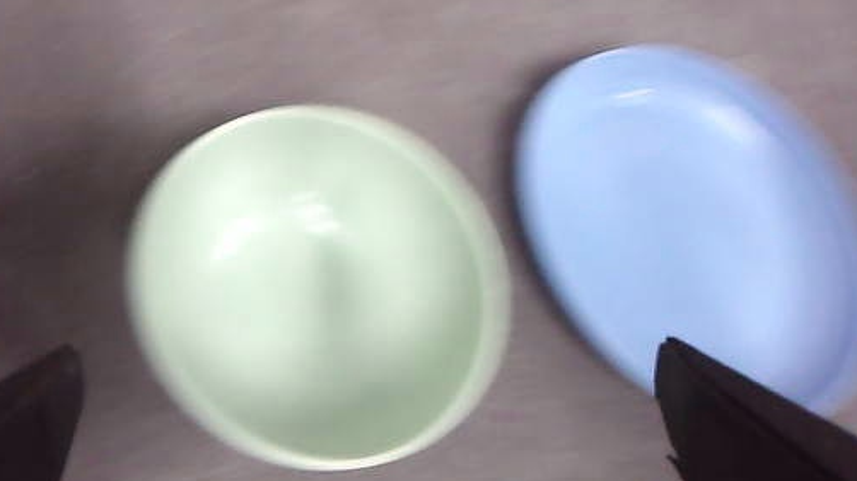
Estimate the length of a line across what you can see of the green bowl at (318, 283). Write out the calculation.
Actual size ≈ 13.7 cm
Opposite edges: (318, 106), (318, 469)
Size in the image = 469 − 106 = 363 px
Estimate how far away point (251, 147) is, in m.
0.308
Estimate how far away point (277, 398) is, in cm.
30.0
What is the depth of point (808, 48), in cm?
50.7
